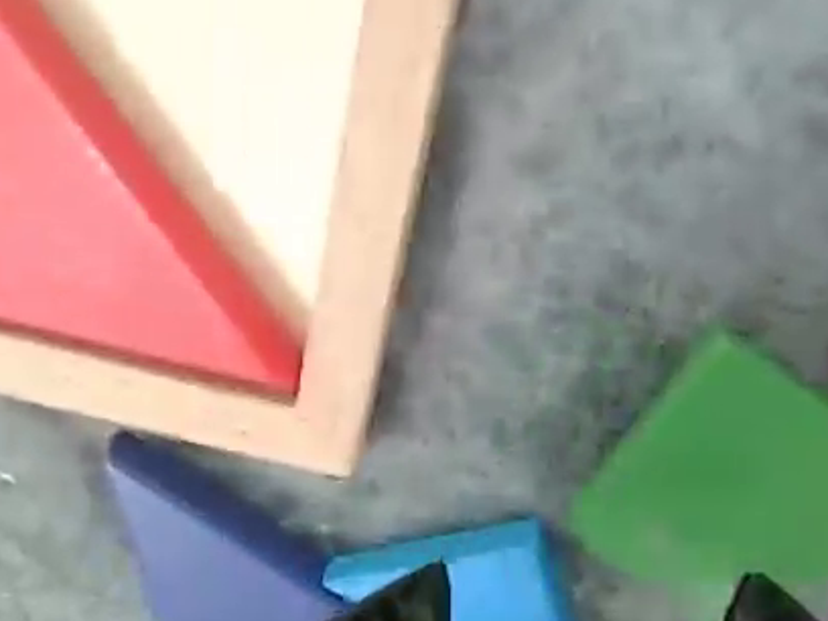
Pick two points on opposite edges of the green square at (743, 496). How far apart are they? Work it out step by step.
Actual size ≈ 3.4 cm
Opposite edges: (675, 583), (823, 398)
Apparent size = √((823 - 675)² + (583 - 398)²) = 237 px
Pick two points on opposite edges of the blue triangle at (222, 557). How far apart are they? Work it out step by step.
Actual size ≈ 2.4 cm
Opposite edges: (142, 581), (290, 538)
Apparent size = √((290 - 142)² + (581 - 538)²) = 154 px
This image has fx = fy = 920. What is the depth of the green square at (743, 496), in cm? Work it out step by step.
Depth = focal length × actual size / apparent size = 920 × 3.4 / 237 = 13.2 cm
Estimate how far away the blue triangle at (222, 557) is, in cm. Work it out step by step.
Depth = focal length × actual size / apparent size = 920 × 2.4 / 154 = 14.3 cm
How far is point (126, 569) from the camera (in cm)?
15.3
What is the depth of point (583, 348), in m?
0.13
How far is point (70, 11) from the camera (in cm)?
11.0
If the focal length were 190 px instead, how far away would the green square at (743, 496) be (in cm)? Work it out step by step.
Depth = focal length × actual size / apparent size = 190 × 3.4 / 237 = 2.7 cm
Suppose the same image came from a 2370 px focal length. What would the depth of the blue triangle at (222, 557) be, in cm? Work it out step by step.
Depth = focal length × actual size / apparent size = 2370 × 2.4 / 154 = 36.9 cm
